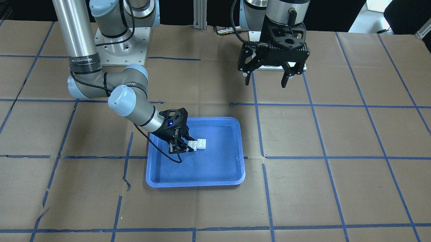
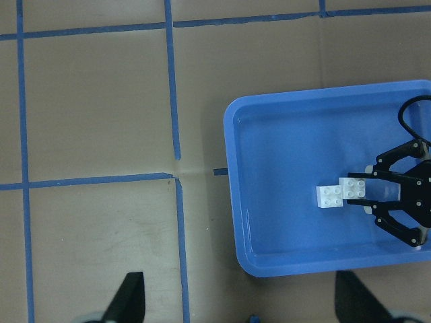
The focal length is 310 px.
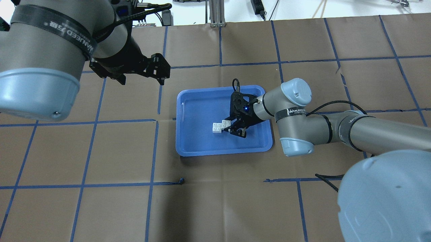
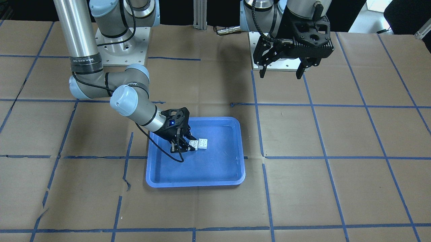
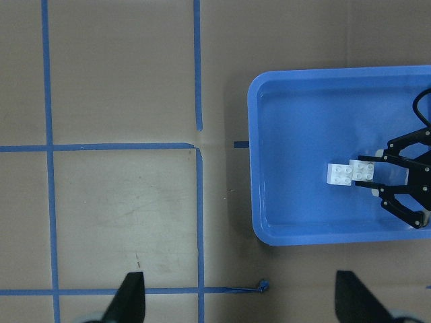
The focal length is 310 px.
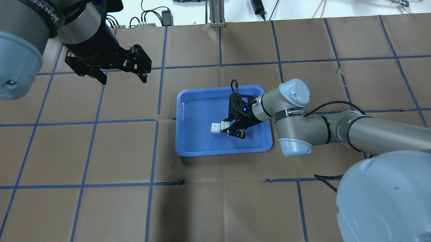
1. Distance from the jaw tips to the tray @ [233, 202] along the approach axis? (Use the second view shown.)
29.5 cm.
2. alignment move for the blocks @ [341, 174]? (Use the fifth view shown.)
Right 18.3 cm and up 0.4 cm.
